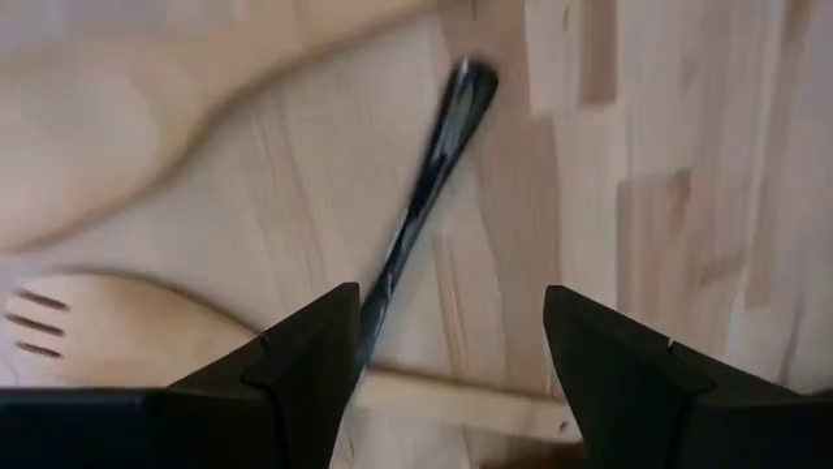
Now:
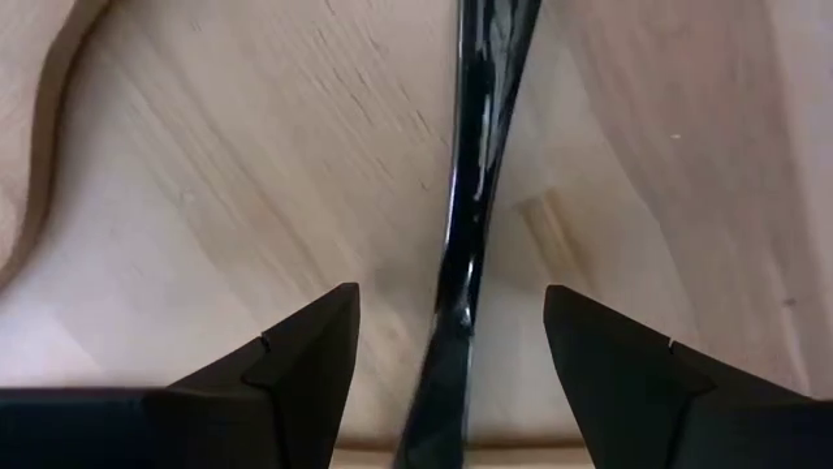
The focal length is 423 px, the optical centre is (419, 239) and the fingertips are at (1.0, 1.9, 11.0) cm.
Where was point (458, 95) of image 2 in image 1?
[421, 179]
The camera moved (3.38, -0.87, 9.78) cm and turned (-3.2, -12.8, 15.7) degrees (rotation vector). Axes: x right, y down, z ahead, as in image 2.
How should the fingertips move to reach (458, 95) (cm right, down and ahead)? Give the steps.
Match in image 1: (421, 179)
Lens distortion: small
With the camera's turn undone = (421, 179) rotated by (3.2, 12.8, -15.7) degrees = (496, 142)
Parallax in y = 142 - 95 = 47 px
Pixels from centre = 142 - 239 = -97 px
Depth = (focal length × move down - pixels from centre × move ahead) / parallax = (423 × (-0.87) - (-97) × 9.78) / 47 = (-368.01 - (-948.66)) / 47 = 580.65 / 47 = 12.4 cm
Right of the camera = (x - centre x) × depth / focal length = (458 - 419) × 12.4 / 423 = 1.1 cm
Down from the camera = (y - centre y) × depth / focal length = (95 - 239) × 12.4 / 423 = -4.2 cm
Offset = (right, down, depth) - fingertips = (1.1, -4.2, 12.4) - (1.0, 1.9, 11.0) = (0.1, -6.1, 1.4) cm
Between the fingers? no
